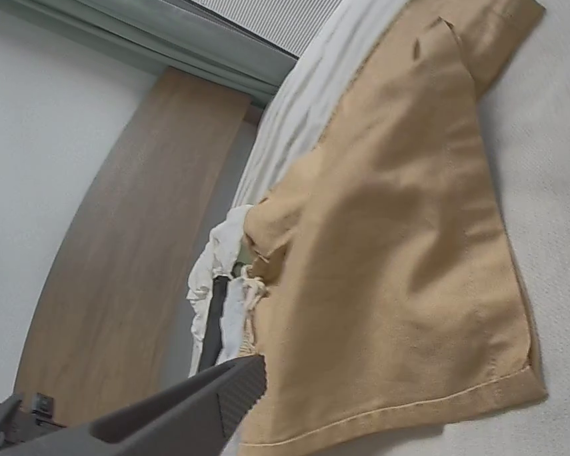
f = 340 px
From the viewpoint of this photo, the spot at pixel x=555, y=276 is 10.6 centimeters away.
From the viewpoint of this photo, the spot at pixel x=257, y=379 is 10.8 centimeters away.
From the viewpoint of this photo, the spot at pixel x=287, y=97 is 111.8 centimeters away.
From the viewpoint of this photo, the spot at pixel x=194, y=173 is 129.1 centimeters away.
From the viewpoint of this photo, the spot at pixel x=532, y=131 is 13.3 centimeters away.
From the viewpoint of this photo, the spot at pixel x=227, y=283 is 65.1 centimeters away.
